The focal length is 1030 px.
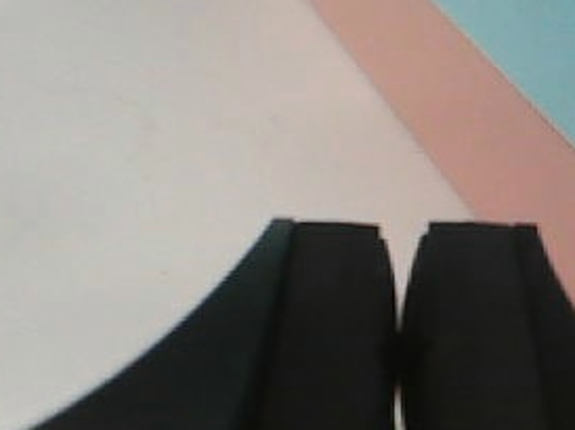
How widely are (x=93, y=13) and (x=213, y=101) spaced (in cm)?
6.6

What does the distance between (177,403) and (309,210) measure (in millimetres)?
277

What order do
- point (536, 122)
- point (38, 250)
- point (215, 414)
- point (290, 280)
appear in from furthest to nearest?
point (38, 250), point (536, 122), point (290, 280), point (215, 414)

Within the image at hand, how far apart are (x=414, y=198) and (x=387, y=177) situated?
13mm

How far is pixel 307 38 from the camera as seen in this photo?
1.298 feet

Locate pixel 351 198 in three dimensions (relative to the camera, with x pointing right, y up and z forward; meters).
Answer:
(0.022, 0.006, 0.356)

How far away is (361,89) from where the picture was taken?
0.381 metres

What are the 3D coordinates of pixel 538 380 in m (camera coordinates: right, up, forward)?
(0.020, -0.013, 0.084)

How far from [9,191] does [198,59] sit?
8.3 cm

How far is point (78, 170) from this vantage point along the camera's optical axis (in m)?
0.368

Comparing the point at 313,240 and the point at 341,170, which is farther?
the point at 341,170

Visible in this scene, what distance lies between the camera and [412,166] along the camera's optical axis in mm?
361

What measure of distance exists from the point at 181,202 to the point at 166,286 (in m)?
0.032

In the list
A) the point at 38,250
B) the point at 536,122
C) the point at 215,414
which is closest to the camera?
the point at 215,414

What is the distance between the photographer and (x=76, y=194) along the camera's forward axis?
0.363 m

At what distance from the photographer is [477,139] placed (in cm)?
31.4

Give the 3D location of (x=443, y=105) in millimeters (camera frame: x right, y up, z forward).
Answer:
(50, 34, 326)

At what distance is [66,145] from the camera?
0.374 meters

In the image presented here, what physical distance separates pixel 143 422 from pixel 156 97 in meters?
0.315

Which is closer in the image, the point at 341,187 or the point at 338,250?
the point at 338,250

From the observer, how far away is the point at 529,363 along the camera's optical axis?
8.6cm

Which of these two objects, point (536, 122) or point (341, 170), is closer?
point (536, 122)

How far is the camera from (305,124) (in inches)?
14.71
